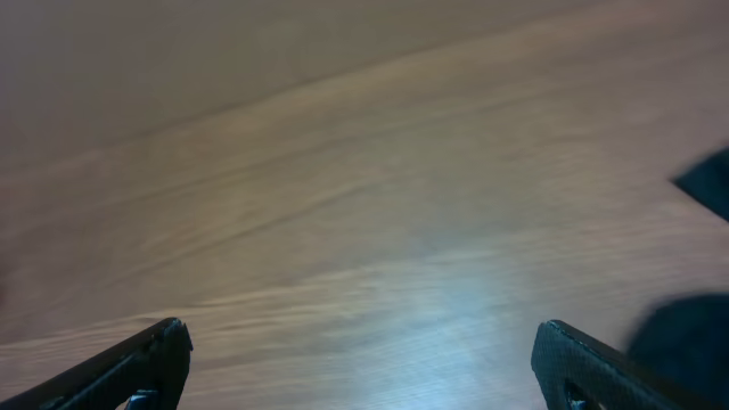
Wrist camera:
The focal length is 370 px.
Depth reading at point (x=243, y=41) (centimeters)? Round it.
58

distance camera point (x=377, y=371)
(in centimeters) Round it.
37

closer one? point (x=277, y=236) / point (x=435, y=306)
point (x=435, y=306)

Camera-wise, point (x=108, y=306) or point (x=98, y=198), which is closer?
point (x=108, y=306)

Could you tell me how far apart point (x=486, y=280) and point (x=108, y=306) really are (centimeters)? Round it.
49

